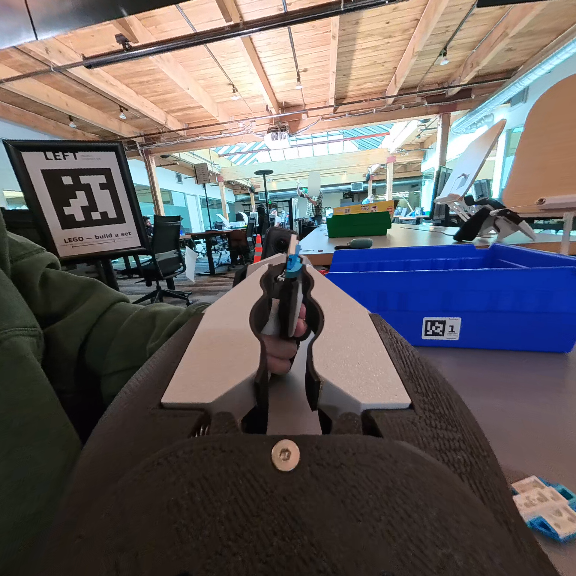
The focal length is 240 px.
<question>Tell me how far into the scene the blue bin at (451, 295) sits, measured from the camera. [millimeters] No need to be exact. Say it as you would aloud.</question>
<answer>Two hundred seventy-three millimetres.</answer>
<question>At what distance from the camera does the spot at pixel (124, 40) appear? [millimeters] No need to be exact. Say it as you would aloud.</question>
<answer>Two thousand nine hundred seventy-six millimetres.</answer>
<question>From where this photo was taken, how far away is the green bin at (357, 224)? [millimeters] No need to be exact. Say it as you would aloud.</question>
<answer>One thousand ninety-six millimetres.</answer>
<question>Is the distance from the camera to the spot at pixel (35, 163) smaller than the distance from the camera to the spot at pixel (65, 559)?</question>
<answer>No.</answer>
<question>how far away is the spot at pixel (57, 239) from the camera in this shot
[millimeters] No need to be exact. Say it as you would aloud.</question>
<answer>Six hundred fifty-two millimetres.</answer>
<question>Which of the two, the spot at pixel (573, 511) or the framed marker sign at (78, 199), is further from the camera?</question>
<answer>The framed marker sign at (78, 199).</answer>
